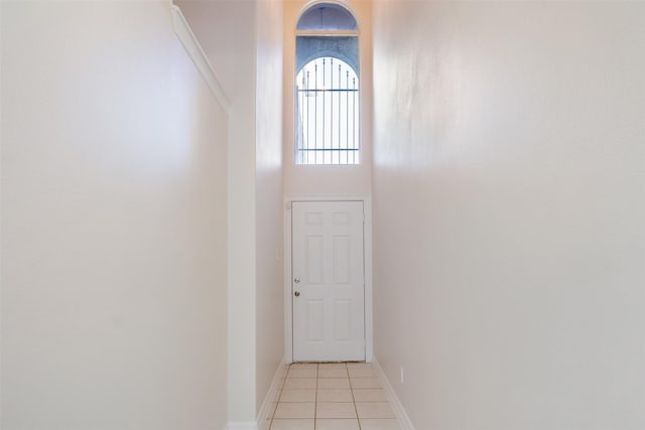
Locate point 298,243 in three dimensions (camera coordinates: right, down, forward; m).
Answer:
(-0.28, 0.33, 5.31)

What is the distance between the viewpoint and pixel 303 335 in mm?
5250

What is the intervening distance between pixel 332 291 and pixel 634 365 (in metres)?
4.45

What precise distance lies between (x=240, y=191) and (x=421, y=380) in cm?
171

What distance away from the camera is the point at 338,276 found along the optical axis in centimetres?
529

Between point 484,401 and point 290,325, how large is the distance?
3.71 m

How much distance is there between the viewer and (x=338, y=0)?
18.3ft

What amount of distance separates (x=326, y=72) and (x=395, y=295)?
3142 mm

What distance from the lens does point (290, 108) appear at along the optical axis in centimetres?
536

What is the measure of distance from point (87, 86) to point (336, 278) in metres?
4.35

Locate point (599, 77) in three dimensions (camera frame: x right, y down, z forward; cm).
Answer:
(62, -31, 100)

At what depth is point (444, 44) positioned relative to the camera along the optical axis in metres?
2.23

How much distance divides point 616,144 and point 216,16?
298 centimetres

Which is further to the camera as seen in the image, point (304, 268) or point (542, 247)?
point (304, 268)

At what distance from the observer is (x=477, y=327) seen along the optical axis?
1784mm

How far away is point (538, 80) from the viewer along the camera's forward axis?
1.26m

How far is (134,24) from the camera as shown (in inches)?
57.1

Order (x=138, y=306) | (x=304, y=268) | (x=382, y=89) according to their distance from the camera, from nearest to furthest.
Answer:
(x=138, y=306) → (x=382, y=89) → (x=304, y=268)

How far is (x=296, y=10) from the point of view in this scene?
17.9 ft

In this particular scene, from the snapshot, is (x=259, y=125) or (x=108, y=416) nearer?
(x=108, y=416)

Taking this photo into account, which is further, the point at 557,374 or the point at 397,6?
the point at 397,6

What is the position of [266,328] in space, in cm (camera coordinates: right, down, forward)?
(-46, 94, 372)

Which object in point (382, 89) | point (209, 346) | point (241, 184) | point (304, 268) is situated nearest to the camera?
point (209, 346)
